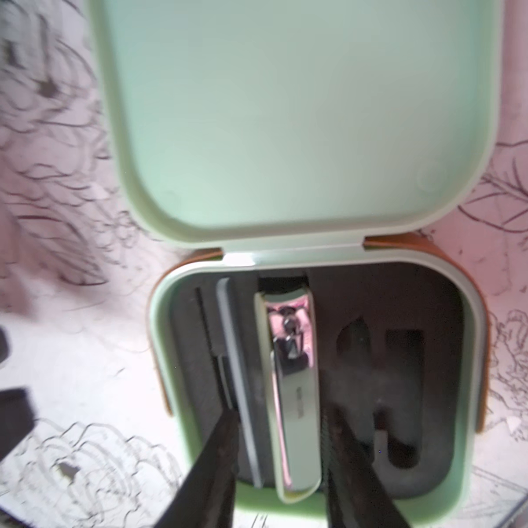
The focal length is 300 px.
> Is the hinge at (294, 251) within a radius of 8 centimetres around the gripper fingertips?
yes
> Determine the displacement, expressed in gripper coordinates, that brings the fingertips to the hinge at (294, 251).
right: 0.3 centimetres, then up: 4.9 centimetres, then forward: 1.9 centimetres
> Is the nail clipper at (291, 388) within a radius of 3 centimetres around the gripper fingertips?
yes
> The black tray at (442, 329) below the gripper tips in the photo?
no
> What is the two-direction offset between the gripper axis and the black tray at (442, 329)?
right: 5.1 centimetres, then up: 2.7 centimetres
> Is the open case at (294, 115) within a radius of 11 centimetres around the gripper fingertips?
yes
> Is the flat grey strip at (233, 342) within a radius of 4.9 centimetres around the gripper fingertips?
yes
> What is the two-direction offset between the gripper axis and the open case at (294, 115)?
right: 0.3 centimetres, then up: 8.4 centimetres
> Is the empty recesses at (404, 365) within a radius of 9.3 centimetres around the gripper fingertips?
yes
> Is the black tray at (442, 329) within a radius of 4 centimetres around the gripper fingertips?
no
